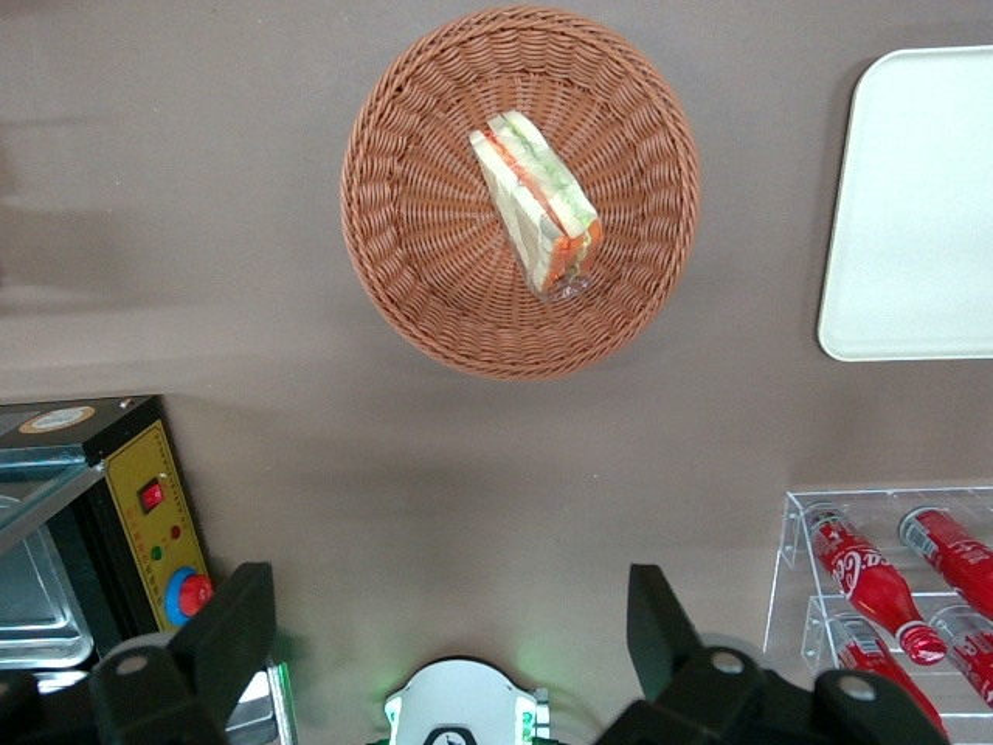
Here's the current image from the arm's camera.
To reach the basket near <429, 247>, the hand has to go left.
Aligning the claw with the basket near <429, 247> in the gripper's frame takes 5.1 cm to the left and 10.7 cm up.
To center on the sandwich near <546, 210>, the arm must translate right.
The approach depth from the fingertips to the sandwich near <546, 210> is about 30.0 cm.
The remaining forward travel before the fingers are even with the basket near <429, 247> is 40.5 cm.
